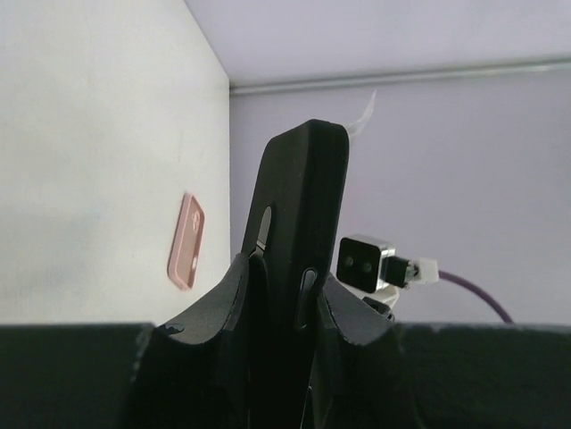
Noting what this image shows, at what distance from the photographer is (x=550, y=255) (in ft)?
2.542

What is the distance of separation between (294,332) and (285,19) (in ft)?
2.203

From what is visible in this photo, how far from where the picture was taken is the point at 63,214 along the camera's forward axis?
31.0 cm

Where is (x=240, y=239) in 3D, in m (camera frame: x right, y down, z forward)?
(-0.117, 0.047, 0.855)

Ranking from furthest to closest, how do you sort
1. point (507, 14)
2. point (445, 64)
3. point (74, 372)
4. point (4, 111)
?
point (445, 64) > point (507, 14) > point (4, 111) > point (74, 372)

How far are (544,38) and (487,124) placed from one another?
19.0 centimetres

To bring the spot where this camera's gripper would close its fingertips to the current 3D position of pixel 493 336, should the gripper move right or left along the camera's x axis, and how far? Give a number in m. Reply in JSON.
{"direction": "right", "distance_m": 0.021}

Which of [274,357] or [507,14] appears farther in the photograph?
[507,14]

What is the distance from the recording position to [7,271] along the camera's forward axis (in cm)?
25.4

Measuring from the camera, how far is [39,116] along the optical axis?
287mm

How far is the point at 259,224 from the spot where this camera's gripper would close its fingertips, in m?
0.024

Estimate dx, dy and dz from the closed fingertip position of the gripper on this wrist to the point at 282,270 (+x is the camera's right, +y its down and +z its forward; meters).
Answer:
(0.000, -0.002, -0.047)

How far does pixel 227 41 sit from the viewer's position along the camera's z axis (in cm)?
69.9

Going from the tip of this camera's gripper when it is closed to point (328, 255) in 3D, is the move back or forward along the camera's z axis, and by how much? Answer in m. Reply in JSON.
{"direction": "back", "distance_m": 0.050}

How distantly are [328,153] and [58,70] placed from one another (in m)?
0.323

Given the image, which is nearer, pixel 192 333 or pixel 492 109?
pixel 192 333

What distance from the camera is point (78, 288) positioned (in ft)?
1.068

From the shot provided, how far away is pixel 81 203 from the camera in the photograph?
0.333 m

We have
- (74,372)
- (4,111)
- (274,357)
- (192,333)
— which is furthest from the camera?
(4,111)

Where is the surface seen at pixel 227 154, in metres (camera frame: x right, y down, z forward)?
(-0.145, -0.155, 0.828)

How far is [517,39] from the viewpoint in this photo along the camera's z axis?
708mm

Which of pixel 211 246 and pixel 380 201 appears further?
pixel 380 201

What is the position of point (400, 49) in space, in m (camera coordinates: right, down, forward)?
(0.240, -0.364, 0.744)

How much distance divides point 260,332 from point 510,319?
0.858 metres

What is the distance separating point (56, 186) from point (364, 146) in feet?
2.278

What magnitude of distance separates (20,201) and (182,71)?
0.389m

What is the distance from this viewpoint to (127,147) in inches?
16.18
